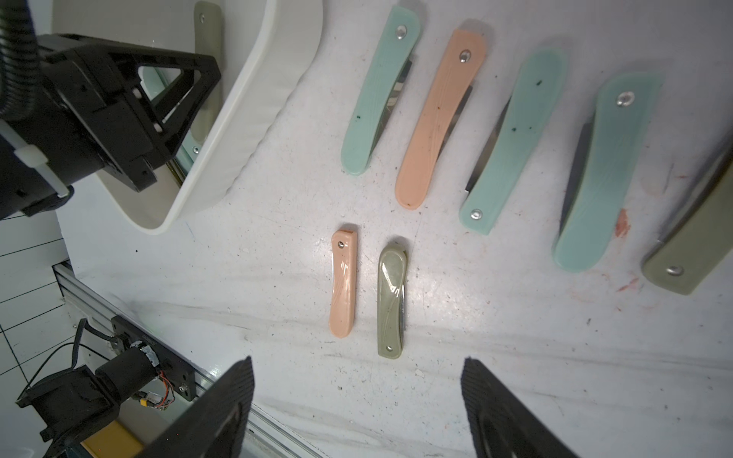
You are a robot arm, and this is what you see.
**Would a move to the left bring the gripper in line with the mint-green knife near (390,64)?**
no

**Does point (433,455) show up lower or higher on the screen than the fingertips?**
lower

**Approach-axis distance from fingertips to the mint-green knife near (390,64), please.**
122 millimetres

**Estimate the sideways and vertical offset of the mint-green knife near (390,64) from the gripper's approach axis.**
20 millimetres to the right; 102 millimetres up

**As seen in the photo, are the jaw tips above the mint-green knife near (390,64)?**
no

